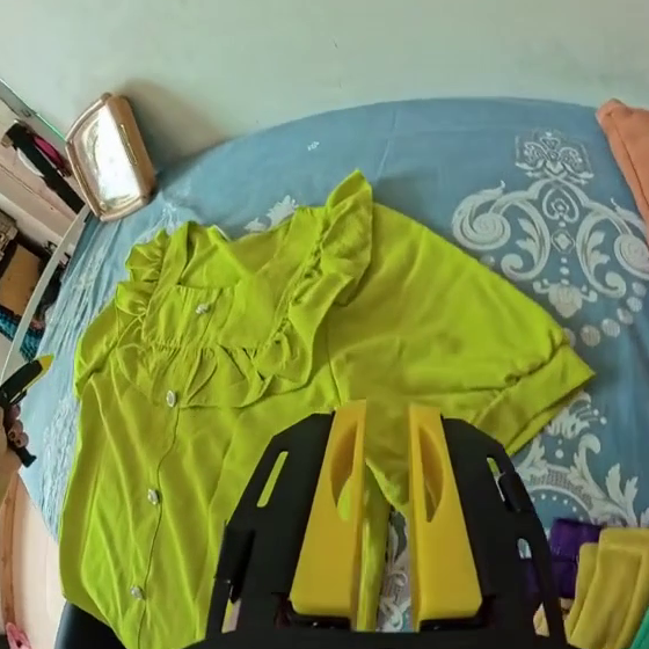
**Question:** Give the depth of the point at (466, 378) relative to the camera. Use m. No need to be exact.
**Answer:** Approximately 0.27 m.

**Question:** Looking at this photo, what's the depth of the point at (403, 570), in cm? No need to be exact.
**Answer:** I'd say 22 cm.

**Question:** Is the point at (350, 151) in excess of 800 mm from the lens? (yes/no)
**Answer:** no

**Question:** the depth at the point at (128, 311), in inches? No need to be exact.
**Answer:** Estimated at 23 in.

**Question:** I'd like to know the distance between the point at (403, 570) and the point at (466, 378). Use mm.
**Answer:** It's about 185 mm.

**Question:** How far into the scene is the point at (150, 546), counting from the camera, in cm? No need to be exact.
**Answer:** Estimated at 35 cm.

